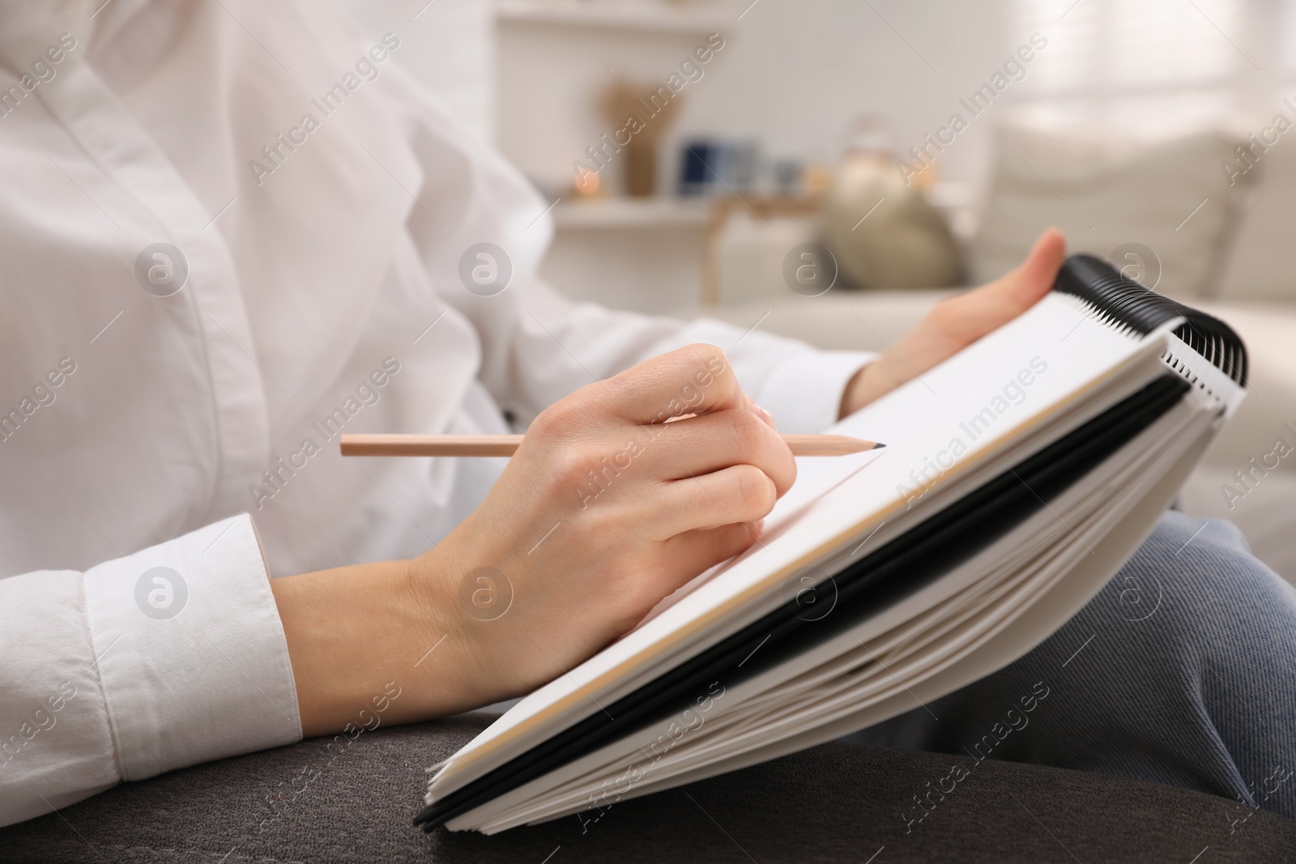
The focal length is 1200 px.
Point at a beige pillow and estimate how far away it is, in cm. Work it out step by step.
Position in the image: (1111, 202)
Opposite edges: (989, 194), (1233, 210)
Size in pixels = sqrt((1233 - 989)**2 + (210 - 194)**2) = 245 px
Physical size ~ 37.3 cm
Distance = focal length * physical size / size in pixels = 1200 * 37.3 / 245 = 182.7 cm
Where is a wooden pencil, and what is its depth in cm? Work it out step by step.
Position in the image: (517, 440)
Opposite edges: (343, 443), (875, 443)
Size in pixels = 875 - 343 = 532 px
Physical size ~ 19.3 cm
Distance = focal length * physical size / size in pixels = 1200 * 19.3 / 532 = 43.5 cm
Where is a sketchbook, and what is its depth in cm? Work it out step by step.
Position in the image: (888, 559)
Opposite edges: (421, 825), (1231, 333)
Size in pixels = sqrt((1231 - 421)**2 + (825 - 333)**2) = 948 px
Physical size ~ 26.2 cm
Distance = focal length * physical size / size in pixels = 1200 * 26.2 / 948 = 33.2 cm
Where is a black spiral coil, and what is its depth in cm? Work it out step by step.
Position in the image: (1151, 312)
Opposite edges: (1062, 267), (1246, 359)
Size in pixels = sqrt((1246 - 1062)**2 + (359 - 267)**2) = 206 px
Physical size ~ 6.6 cm
Distance = focal length * physical size / size in pixels = 1200 * 6.6 / 206 = 38.4 cm
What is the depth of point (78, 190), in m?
0.521
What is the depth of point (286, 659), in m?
0.392
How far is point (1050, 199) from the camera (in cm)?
192.9
